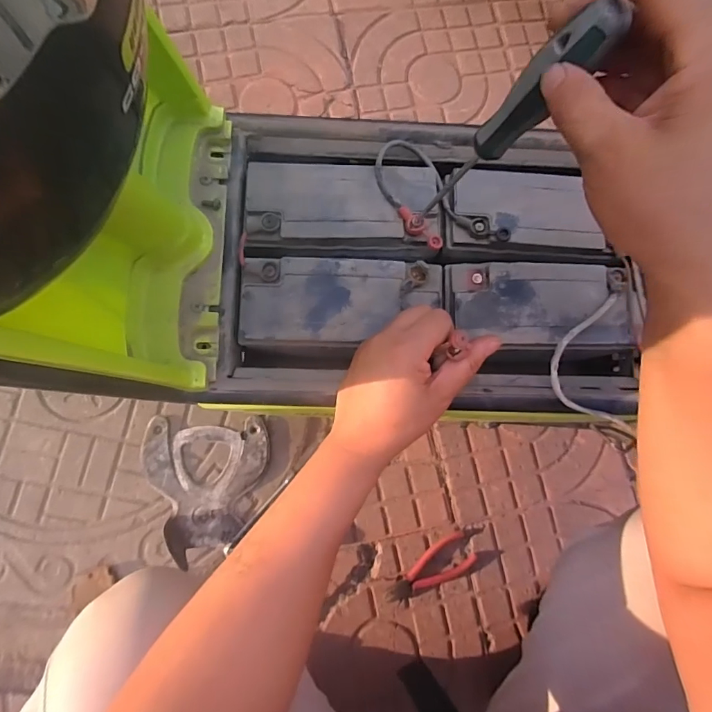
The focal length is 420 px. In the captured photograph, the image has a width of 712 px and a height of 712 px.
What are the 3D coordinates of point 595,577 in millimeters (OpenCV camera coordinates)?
(196, 182, 345)

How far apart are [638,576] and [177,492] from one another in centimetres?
57.3

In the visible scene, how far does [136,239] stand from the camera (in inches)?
11.83

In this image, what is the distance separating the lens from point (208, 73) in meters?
0.71

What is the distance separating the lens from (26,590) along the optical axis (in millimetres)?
594

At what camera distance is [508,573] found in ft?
2.09

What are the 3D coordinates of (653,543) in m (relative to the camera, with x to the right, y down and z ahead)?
(0.196, 0.123, 0.277)

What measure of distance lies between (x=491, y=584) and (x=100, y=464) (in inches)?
23.98

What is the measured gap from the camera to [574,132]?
18.7cm

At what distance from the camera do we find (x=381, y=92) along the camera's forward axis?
735mm

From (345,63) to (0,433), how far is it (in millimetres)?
805

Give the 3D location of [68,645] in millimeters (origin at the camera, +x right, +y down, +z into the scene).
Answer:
(-196, 197, 288)

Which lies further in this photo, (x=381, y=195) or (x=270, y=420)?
(x=270, y=420)

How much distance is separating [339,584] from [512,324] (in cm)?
46.5

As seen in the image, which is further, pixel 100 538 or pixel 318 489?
pixel 100 538

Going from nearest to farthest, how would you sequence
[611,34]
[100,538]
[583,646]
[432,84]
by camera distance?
[611,34], [583,646], [100,538], [432,84]

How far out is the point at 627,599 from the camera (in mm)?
318

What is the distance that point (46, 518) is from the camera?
1.992 ft

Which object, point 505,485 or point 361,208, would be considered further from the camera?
point 505,485

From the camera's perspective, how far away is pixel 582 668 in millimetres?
334

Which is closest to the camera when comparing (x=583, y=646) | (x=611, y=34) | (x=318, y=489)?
(x=611, y=34)

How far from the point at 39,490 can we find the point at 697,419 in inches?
30.16

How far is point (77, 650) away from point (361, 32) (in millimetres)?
917
